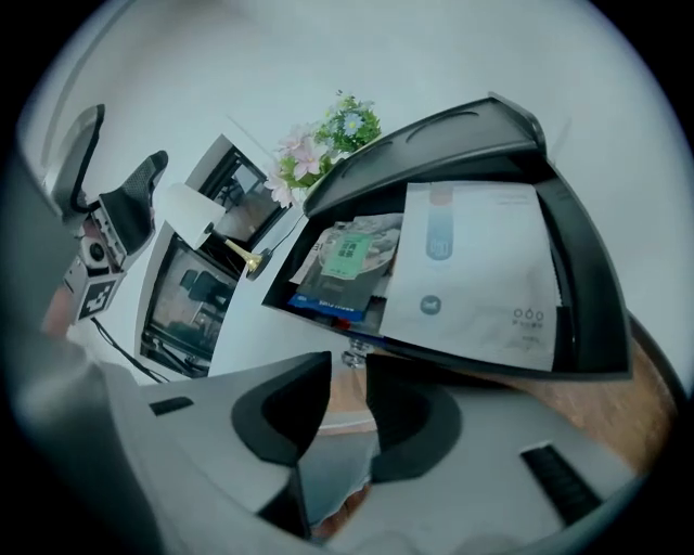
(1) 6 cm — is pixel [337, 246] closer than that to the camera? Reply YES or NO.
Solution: NO
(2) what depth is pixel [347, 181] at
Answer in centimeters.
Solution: About 18.4 cm from the camera.
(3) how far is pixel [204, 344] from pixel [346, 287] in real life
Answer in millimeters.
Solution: Roughly 2888 mm in a straight line.
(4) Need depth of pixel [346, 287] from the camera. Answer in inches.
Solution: I'd say 5.0 in.
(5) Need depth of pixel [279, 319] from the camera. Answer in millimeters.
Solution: I'd say 246 mm.
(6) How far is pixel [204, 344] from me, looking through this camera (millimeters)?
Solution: About 1824 mm.
